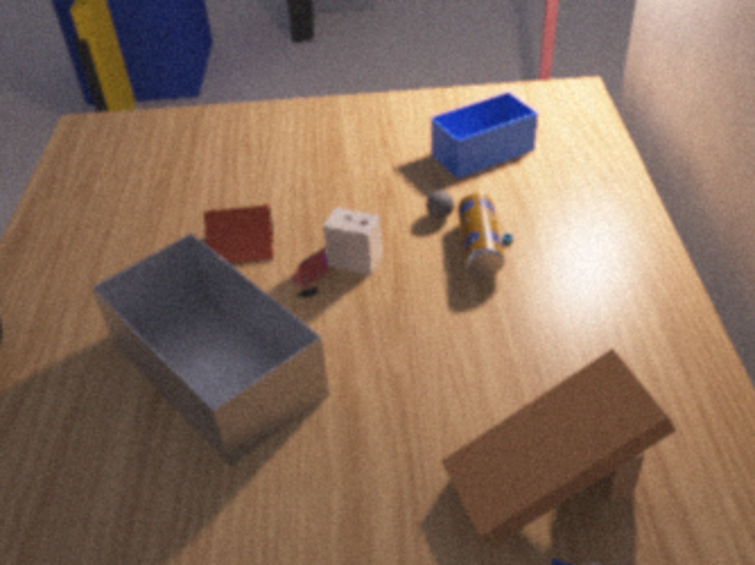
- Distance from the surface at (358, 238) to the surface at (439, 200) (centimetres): 16
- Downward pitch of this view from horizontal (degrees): 42
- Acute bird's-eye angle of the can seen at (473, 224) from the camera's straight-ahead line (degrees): 2
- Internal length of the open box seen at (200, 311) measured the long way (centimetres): 27
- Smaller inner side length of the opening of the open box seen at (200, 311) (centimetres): 14
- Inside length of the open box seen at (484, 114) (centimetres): 15
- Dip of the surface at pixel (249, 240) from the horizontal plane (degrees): 47
